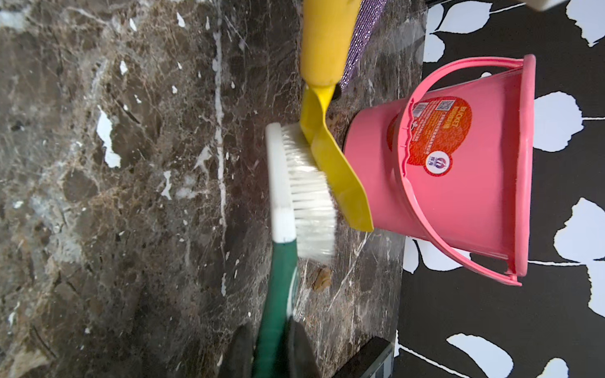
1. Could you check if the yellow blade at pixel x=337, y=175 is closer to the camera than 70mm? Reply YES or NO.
NO.
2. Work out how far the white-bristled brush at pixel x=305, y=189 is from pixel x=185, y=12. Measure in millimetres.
152mm.
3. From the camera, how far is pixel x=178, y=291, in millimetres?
191mm.
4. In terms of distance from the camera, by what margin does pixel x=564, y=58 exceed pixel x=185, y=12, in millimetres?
371mm.
